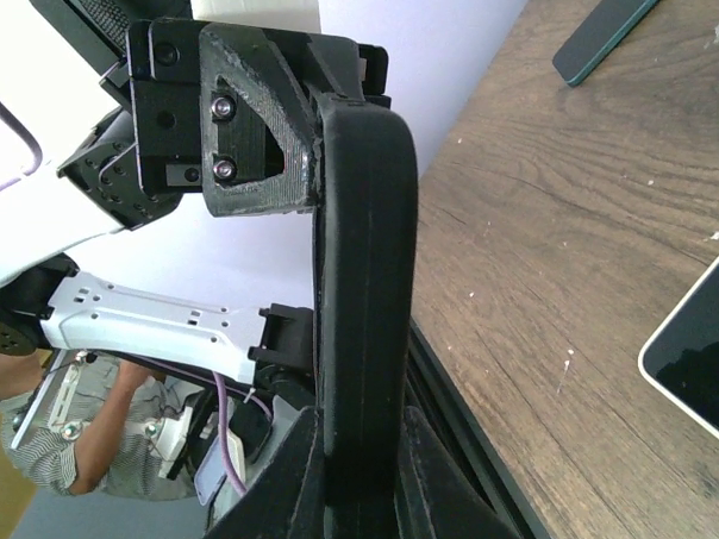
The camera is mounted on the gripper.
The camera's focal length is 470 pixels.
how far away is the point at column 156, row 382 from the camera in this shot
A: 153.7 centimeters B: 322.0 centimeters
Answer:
A: 153.7 centimeters
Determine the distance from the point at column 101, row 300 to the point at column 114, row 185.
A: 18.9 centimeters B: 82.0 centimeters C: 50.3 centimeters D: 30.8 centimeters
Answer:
A: 18.9 centimeters
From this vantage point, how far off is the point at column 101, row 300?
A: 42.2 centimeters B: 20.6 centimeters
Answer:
A: 42.2 centimeters
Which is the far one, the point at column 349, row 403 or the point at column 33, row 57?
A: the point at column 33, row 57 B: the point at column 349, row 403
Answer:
A: the point at column 33, row 57
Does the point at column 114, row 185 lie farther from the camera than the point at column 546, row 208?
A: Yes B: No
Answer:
B: No
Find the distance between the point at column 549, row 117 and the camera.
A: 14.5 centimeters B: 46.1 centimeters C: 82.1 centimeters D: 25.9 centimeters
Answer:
B: 46.1 centimeters
